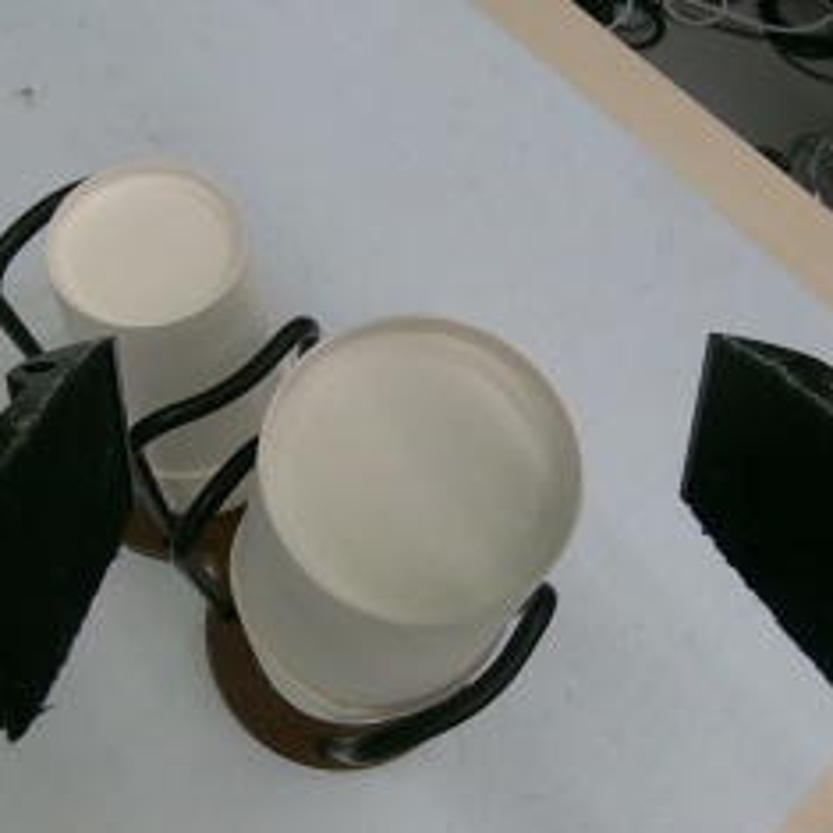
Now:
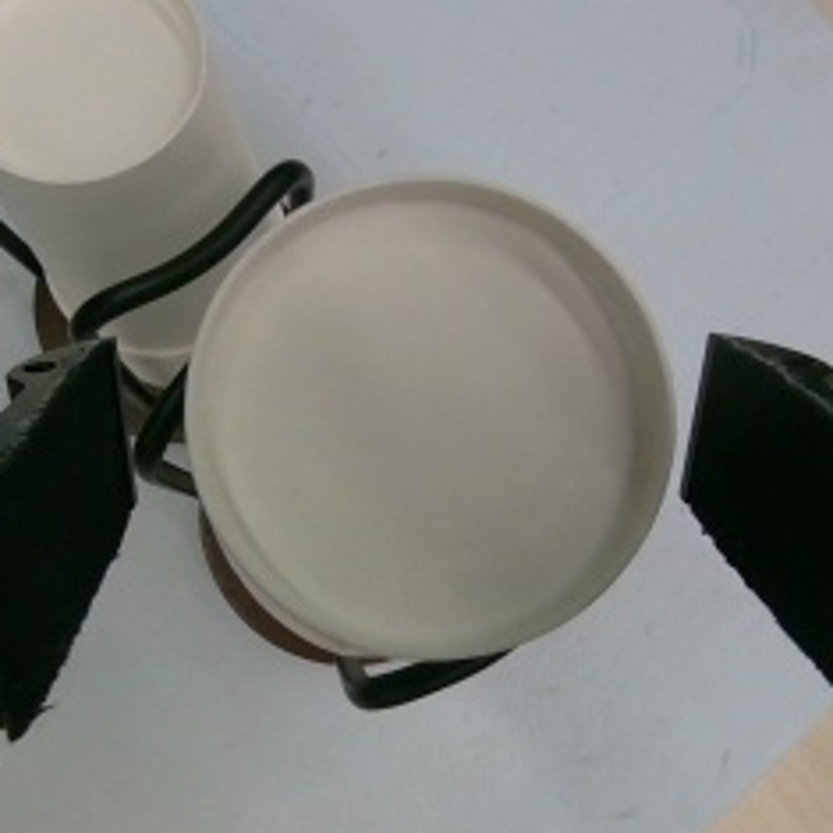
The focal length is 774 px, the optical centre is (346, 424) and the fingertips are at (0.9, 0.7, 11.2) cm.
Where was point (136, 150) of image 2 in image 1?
[187, 306]
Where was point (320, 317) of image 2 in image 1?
[336, 420]
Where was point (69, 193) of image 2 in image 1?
[132, 334]
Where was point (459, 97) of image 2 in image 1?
[434, 275]
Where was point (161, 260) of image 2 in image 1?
[197, 391]
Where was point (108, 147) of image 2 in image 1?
[165, 302]
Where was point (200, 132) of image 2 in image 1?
[238, 295]
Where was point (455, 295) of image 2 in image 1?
[436, 405]
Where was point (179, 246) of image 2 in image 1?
[213, 380]
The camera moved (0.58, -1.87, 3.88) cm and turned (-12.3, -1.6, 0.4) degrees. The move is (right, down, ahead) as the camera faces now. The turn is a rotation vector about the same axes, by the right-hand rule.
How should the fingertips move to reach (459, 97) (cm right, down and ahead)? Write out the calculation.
In image 1: (434, 275)
Lens distortion: small
With the camera's turn undone = (434, 275) rotated by (12.3, 1.6, -0.4) degrees = (461, 91)
Shift in y = 91 - 97 = -6 px, too small to triangulate
Depth ≈ 31.6 cm
Right of the camera = (x - centre x) × depth / focal length = (459 - 346) × 31.6 / 774 = 4.6 cm
Down from the camera = (y - centre y) × depth / focal length = (97 - 424) × 31.6 / 774 = -13.4 cm
Offset = (right, down, depth) - fingertips = (4.6, -13.4, 31.6) - (0.9, 0.7, 11.2) = (3.7, -14.1, 20.4) cm
Would the fingertips close on that exact spot? no
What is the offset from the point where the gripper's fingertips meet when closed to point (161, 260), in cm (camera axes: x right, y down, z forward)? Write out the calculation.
In image 1: (197, 391)
Lens distortion: small
With the camera's turn undone = (197, 391) rotated by (12.3, 1.6, -0.4) degrees = (214, 222)
Shift in x = 214 - 161 = 53 px
Pixels from centre = 214 - 346 = -132 px
Depth = (focal length × move right - pixels from centre × move ahead) / shift = (774 × 0.58 - (-132) × 3.88) / 53 = (448.92 - (-512.16)) / 53 = 961.08 / 53 = 18.1 cm
Right of the camera = (x - centre x) × depth / focal length = (161 - 346) × 18.1 / 774 = -4.3 cm
Down from the camera = (y - centre y) × depth / focal length = (260 - 424) × 18.1 / 774 = -3.8 cm
Offset = (right, down, depth) - fingertips = (-4.3, -3.8, 18.1) - (0.9, 0.7, 11.2) = (-5.2, -4.5, 6.9) cm
Would the fingertips close on that exact spot? no
